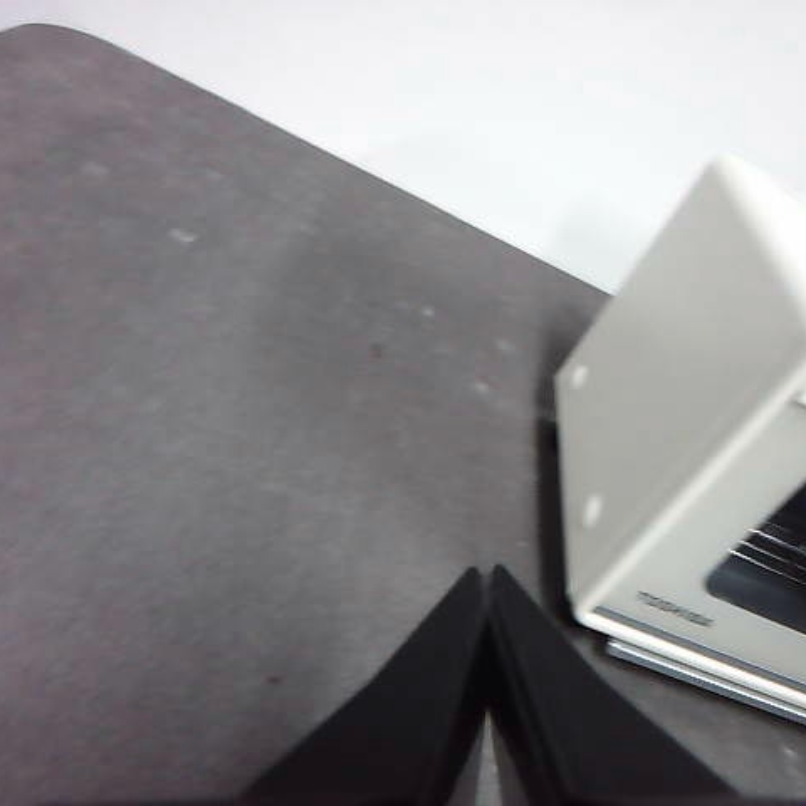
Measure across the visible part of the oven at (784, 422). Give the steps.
True size ≈ 26.9 cm
Endpoints: (784, 195), (784, 716)
Size in pixels = 716 - 195 = 521 px
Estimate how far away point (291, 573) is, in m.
0.34
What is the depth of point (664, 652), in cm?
37.2
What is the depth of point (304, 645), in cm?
31.5
